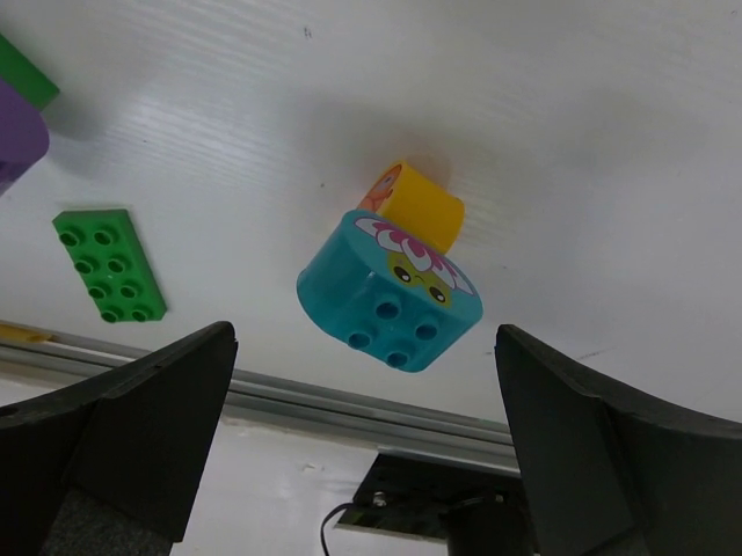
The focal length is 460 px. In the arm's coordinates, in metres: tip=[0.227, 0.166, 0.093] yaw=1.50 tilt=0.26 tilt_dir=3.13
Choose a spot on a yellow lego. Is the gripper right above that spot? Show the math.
Yellow lego: pixel (406, 197)
Spot straight below the gripper: (363, 330)
Offset right in the image: about 0.015 m
Offset up in the image: about 0.025 m
Image right, in the arm's axes = (cos(yaw), sin(yaw)) = (cos(1.50), sin(1.50)) = (0.071, 0.997)
Image up, in the arm's axes = (-sin(yaw), cos(yaw)) = (-0.997, 0.071)
Move = offset right * image right + offset up * image up = 0.015 * (0.071, 0.997) + 0.025 * (-0.997, 0.071) = (-0.024, 0.017) m
New position = tip + move = (0.227, 0.166) + (-0.024, 0.017) = (0.203, 0.183) m
Distance to move = sqrt((-0.024)^2 + 0.017^2) = 0.029 m
Lined up (within 0.02 m)? 0.029 >= 0.02, so no
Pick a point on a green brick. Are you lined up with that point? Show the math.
Green brick: pixel (101, 243)
Spot straight below the gripper: (363, 330)
Offset right in the image: about -0.126 m
Offset up in the image: about -0.007 m, after correcting for the viewing angle (in raw pixels, the point is above the landing spot)
Image right, in the arm's axes = (cos(yaw), sin(yaw)) = (cos(1.50), sin(1.50)) = (0.071, 0.997)
Image up, in the arm's axes = (-sin(yaw), cos(yaw)) = (-0.997, 0.071)
Move = offset right * image right + offset up * image up = -0.126 * (0.071, 0.997) + (-0.007) * (-0.997, 0.071) = (-0.002, -0.126) m
New position = tip + move = (0.227, 0.166) + (-0.002, -0.126) = (0.225, 0.040) m
Distance to move = sqrt((-0.002)^2 + (-0.126)^2) = 0.126 m
Lined up (within 0.02 m)? 0.126 >= 0.02, so no
